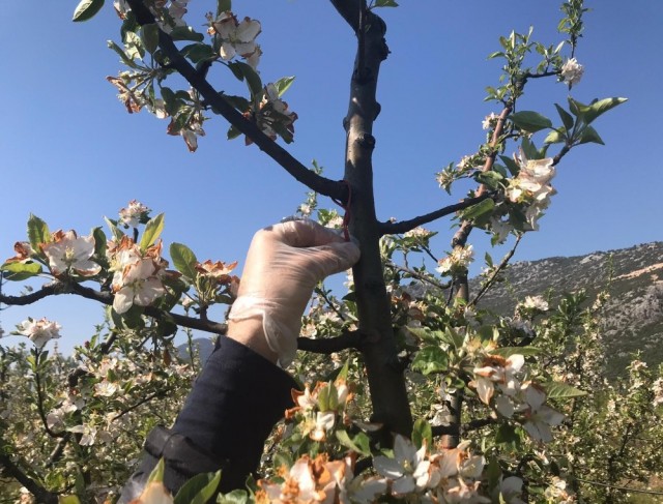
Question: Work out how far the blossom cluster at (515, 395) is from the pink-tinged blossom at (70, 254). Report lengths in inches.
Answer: I'd say 18.2 inches.

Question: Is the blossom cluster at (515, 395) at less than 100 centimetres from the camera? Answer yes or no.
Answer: Yes.

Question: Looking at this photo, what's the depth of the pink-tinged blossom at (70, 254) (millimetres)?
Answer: The camera is 666 millimetres from the pink-tinged blossom at (70, 254).

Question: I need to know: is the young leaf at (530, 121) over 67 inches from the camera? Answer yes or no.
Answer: No.

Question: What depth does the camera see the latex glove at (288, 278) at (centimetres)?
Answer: Roughly 65.8 centimetres from the viewpoint.

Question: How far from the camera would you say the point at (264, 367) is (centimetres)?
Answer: Looks like 59.6 centimetres.

